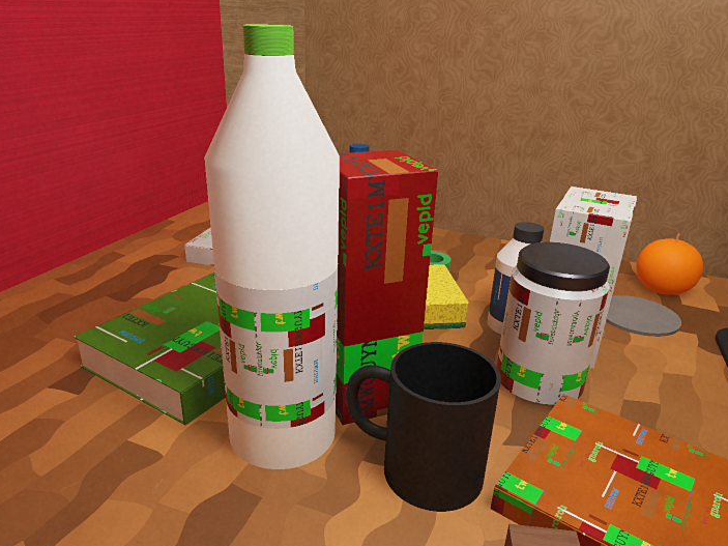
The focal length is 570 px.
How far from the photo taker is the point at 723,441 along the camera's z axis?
486mm

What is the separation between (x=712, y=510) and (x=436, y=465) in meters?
0.189

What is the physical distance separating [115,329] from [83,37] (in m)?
0.411

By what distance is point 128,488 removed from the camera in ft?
1.355

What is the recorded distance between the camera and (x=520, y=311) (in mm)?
497

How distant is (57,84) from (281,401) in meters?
0.541

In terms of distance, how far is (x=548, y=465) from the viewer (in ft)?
1.381

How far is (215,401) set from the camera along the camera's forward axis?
50.3cm

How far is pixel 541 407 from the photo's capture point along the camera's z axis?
518 mm

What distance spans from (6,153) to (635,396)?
2.384ft

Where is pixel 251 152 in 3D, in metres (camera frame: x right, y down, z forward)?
(-0.067, -0.071, 0.339)

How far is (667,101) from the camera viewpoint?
1.036 metres

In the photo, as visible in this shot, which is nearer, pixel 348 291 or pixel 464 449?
pixel 464 449

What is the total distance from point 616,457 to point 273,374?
265 mm

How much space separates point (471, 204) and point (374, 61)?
0.368 metres

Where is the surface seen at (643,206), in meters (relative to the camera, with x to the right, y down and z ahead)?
(0.540, -0.128, 1.117)

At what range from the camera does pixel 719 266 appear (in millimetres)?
1104

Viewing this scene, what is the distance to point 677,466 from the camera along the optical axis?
0.425m

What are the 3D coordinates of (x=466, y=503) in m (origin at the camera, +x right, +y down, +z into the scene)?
(0.074, 0.166, 0.410)
